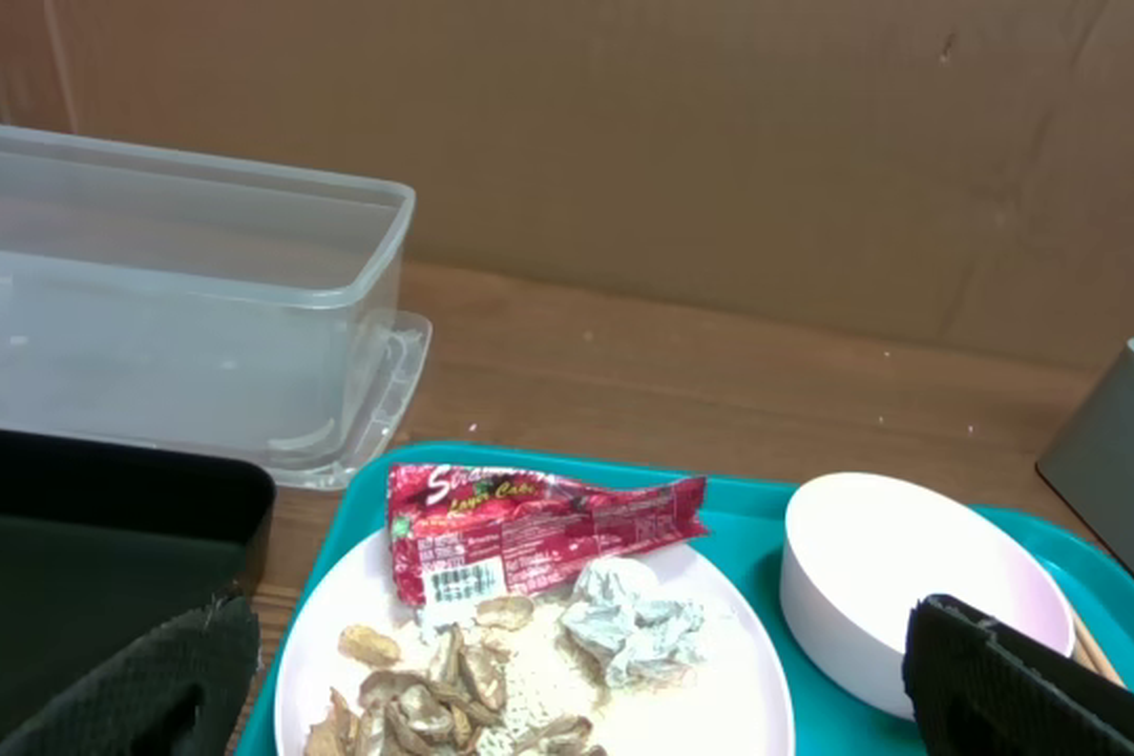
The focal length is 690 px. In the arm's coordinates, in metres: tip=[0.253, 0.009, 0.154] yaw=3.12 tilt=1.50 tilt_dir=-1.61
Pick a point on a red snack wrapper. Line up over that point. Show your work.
Red snack wrapper: pixel (500, 528)
Where the gripper would land: below the image
Error right in the image ~ -0.012 m
Error up in the image ~ 0.149 m
Image right, in the arm's axes = (cos(yaw), sin(yaw)) = (cos(3.12), sin(3.12)) = (-1.000, 0.022)
Image up, in the arm's axes = (-sin(yaw), cos(yaw)) = (-0.022, -1.000)
Move = error right * image right + error up * image up = -0.012 * (-1.000, 0.022) + 0.149 * (-0.022, -1.000) = (0.009, -0.149) m
New position = tip + move = (0.253, 0.009) + (0.009, -0.149) = (0.262, -0.140) m
Length of the move = sqrt(0.009**2 + (-0.149)**2) = 0.149 m
Already lined up (within 0.02 m)? 0.149 >= 0.02, so no
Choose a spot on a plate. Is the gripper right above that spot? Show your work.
Plate: pixel (351, 599)
Where the gripper would land: below the image
Error right in the image ~ -0.067 m
Error up in the image ~ 0.126 m
Image right, in the arm's axes = (cos(yaw), sin(yaw)) = (cos(3.12), sin(3.12)) = (-1.000, 0.022)
Image up, in the arm's axes = (-sin(yaw), cos(yaw)) = (-0.022, -1.000)
Move = error right * image right + error up * image up = -0.067 * (-1.000, 0.022) + 0.126 * (-0.022, -1.000) = (0.064, -0.127) m
New position = tip + move = (0.253, 0.009) + (0.064, -0.127) = (0.317, -0.118) m
Length of the move = sqrt(0.064**2 + (-0.127)**2) = 0.142 m
Lined up (within 0.02 m)? 0.142 >= 0.02, so no
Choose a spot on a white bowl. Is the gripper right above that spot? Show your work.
White bowl: pixel (887, 547)
Where the gripper would land: below the image
Error right in the image ~ 0.185 m
Error up in the image ~ 0.194 m
Image right, in the arm's axes = (cos(yaw), sin(yaw)) = (cos(3.12), sin(3.12)) = (-1.000, 0.022)
Image up, in the arm's axes = (-sin(yaw), cos(yaw)) = (-0.022, -1.000)
Move = error right * image right + error up * image up = 0.185 * (-1.000, 0.022) + 0.194 * (-0.022, -1.000) = (-0.189, -0.190) m
New position = tip + move = (0.253, 0.009) + (-0.189, -0.190) = (0.064, -0.181) m
Length of the move = sqrt((-0.189)**2 + (-0.190)**2) = 0.268 m
Lined up (within 0.02 m)? 0.268 >= 0.02, so no
